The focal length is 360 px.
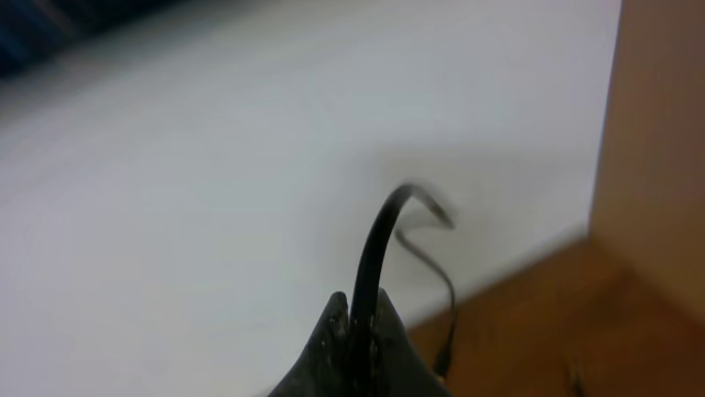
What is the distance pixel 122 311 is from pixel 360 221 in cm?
21.2

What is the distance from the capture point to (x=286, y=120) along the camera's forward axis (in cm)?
24.8

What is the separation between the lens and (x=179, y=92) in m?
0.218

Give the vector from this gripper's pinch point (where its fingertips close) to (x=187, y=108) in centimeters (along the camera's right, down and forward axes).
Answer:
(-10.1, -9.0, 12.9)

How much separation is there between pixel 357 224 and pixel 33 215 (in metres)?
0.232

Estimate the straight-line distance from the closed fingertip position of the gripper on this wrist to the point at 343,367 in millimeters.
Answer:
37

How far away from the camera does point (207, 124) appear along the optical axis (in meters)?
0.231

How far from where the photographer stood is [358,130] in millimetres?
272

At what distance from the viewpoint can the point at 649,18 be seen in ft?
0.888

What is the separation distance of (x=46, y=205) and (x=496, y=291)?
45.6 cm

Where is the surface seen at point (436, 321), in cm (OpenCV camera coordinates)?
(11.0, 15.6, 44.7)

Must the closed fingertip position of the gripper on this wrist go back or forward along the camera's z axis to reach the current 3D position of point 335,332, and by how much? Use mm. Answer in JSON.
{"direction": "back", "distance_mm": 24}

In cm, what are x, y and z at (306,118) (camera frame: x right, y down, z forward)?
(-3.0, -5.5, 25.2)

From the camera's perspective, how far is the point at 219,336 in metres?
0.348

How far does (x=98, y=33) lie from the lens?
0.191 meters

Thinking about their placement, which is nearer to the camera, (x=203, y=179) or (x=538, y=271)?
(x=203, y=179)

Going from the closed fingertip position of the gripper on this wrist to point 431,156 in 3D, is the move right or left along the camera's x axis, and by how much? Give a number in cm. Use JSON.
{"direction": "right", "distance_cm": 7.2}

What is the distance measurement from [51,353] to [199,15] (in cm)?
29.3

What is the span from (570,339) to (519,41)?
31.8 centimetres

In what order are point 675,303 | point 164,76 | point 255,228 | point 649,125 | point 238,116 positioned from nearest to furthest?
point 164,76 < point 238,116 < point 255,228 < point 649,125 < point 675,303

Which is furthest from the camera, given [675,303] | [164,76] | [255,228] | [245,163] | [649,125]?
[675,303]

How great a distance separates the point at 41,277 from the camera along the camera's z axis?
0.250 metres

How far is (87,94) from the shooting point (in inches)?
7.98

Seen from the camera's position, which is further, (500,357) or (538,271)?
(538,271)

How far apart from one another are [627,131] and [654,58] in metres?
0.078

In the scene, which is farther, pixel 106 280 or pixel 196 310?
pixel 196 310

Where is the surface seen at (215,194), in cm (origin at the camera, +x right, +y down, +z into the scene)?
(-9.8, -0.2, 26.1)
